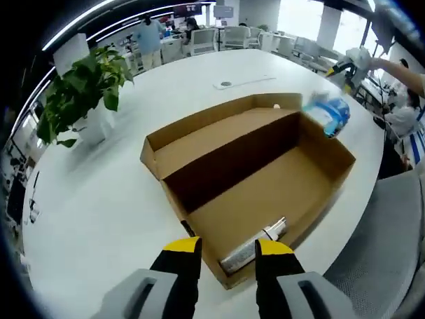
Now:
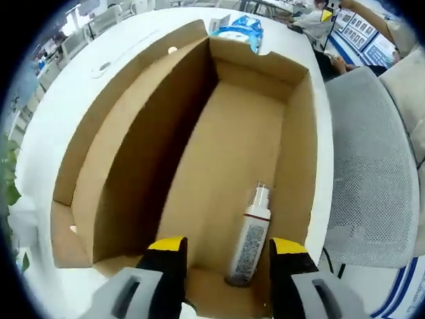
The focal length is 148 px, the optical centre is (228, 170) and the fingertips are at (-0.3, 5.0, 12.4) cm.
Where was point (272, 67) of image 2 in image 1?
[333, 150]
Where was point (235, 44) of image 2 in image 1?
[315, 124]
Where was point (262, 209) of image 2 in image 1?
[274, 233]
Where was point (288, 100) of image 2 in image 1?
[335, 179]
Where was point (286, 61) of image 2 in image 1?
[343, 149]
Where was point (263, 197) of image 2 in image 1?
[279, 227]
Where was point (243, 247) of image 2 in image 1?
[244, 248]
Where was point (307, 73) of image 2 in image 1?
[353, 163]
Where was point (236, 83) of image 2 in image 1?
[306, 152]
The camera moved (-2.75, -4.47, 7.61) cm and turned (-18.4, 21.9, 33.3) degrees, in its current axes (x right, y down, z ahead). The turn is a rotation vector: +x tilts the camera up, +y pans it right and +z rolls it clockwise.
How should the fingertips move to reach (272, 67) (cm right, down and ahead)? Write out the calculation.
In image 1: (333, 150)
Lens distortion: too large to triangulate
Estimated depth ≈ 17.0 cm
Right of the camera ≈ 6.3 cm
Down from the camera ≈ -15.0 cm
Offset = (right, down, depth) − fingertips = (6.3, -15.0, 17.0) − (-0.3, 5.0, 12.4) = (6.6, -20.0, 4.6) cm
Between the fingers? no
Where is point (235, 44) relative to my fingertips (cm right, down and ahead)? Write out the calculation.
In image 1: (315, 124)
Lens distortion: too large to triangulate
Estimated depth ≈ 14.7 cm
Right of the camera ≈ 0.9 cm
Down from the camera ≈ -17.3 cm
Offset = (right, down, depth) − fingertips = (0.9, -17.3, 14.7) − (-0.3, 5.0, 12.4) = (1.2, -22.3, 2.3) cm
Between the fingers? no
